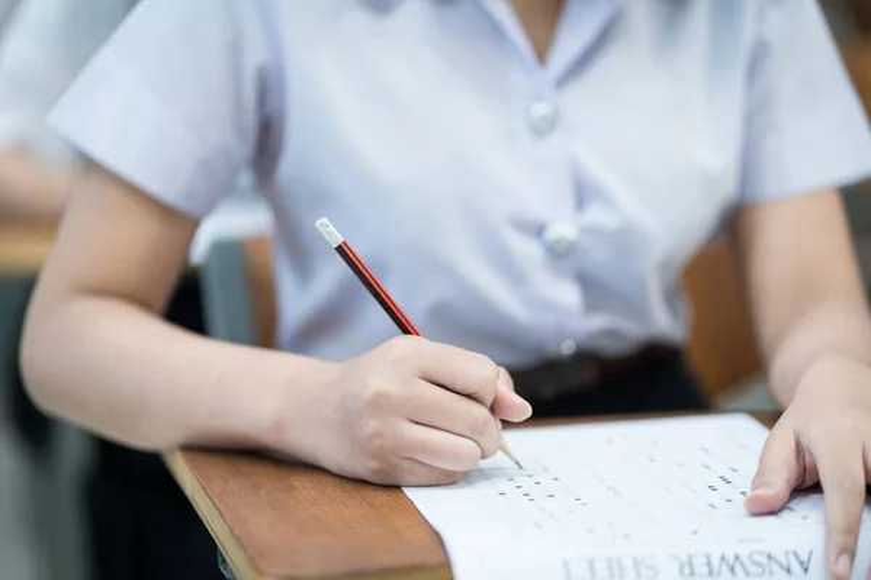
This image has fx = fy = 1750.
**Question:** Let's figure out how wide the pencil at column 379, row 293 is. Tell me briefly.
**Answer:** It measures about 0.7 centimetres.

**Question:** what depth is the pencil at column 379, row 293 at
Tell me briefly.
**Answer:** Around 90.8 centimetres.

